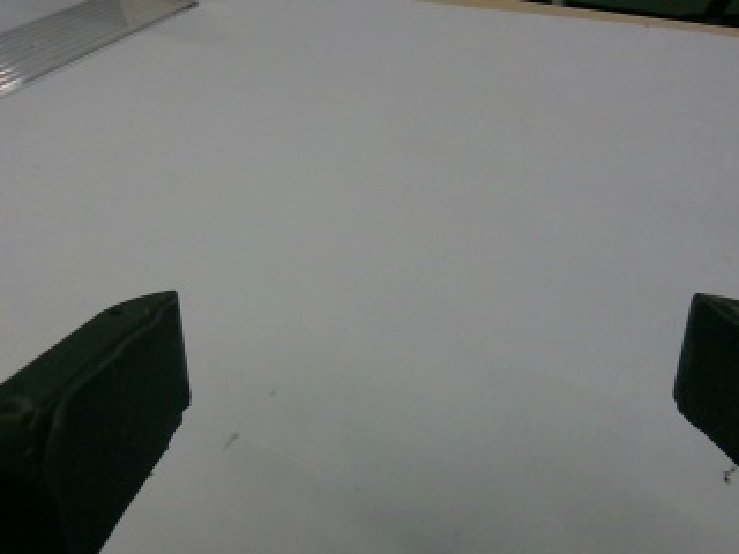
the point at (345, 356) range from camera: 17 cm.
depth of the point at (622, 220): 21 cm.
farthest of the point at (426, 522) and the point at (299, 98): The point at (299, 98).
camera distance difference the point at (714, 241) vs the point at (463, 455): 6 cm.
lens-to-point at (220, 70) distance: 34 cm.
